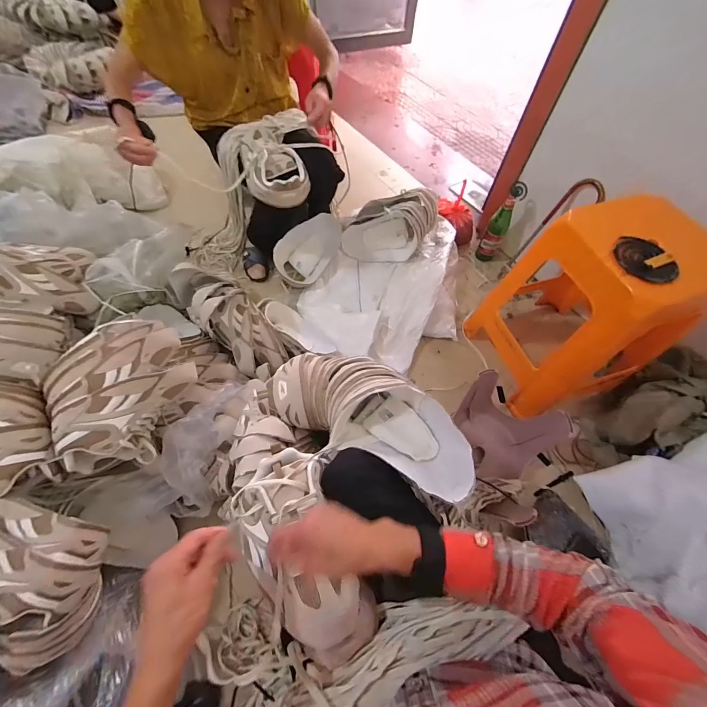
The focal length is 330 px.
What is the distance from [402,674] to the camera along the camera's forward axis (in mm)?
363

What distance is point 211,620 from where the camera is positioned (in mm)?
763

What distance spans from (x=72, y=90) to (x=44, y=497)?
224.7cm

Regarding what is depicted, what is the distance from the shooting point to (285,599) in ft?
1.327

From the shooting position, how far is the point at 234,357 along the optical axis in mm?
925

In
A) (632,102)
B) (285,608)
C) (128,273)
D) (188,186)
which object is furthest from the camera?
(188,186)

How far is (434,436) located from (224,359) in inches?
27.08

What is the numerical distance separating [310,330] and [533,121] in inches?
38.59

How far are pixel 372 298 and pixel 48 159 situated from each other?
4.140 feet

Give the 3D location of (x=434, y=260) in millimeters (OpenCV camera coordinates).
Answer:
(276, -318, 1132)

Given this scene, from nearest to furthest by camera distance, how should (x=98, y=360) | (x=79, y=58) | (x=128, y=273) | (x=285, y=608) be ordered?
1. (x=285, y=608)
2. (x=98, y=360)
3. (x=128, y=273)
4. (x=79, y=58)

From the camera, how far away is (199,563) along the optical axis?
1.108 ft

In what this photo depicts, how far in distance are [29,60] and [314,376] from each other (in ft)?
8.573

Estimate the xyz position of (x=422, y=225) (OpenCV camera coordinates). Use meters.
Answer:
(0.230, -0.423, 1.094)

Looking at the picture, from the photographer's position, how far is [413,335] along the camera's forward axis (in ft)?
3.545

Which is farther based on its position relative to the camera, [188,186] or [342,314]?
[188,186]

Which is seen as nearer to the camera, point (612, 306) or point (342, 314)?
point (612, 306)

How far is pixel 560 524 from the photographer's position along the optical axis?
840 mm

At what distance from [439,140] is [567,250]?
60.33 inches

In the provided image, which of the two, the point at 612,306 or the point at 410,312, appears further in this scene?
the point at 410,312

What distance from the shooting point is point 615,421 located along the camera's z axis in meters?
0.919

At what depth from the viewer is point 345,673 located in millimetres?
394

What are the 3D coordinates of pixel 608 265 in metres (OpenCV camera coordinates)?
(0.517, -0.179, 0.670)
